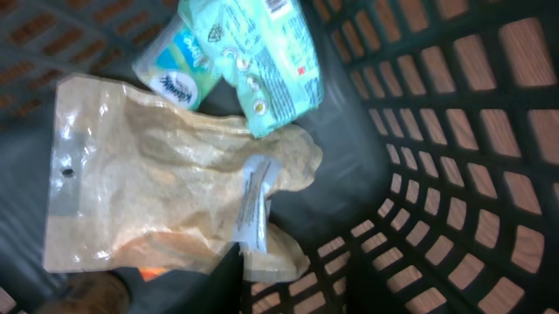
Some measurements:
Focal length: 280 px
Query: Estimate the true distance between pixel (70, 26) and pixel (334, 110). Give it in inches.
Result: 7.8 in.
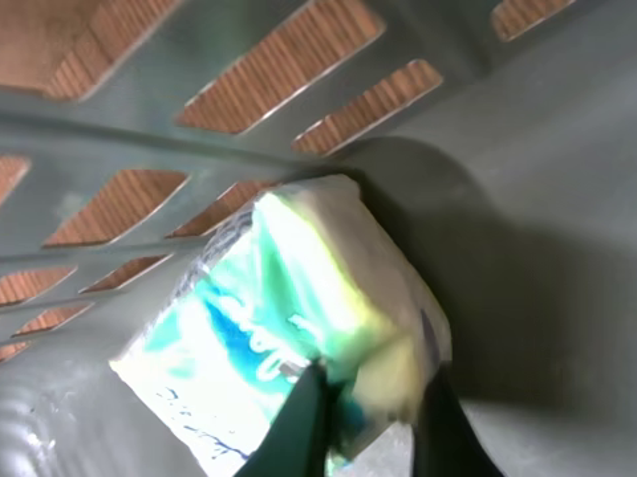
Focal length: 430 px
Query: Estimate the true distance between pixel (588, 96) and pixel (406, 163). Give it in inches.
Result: 1.4 in.
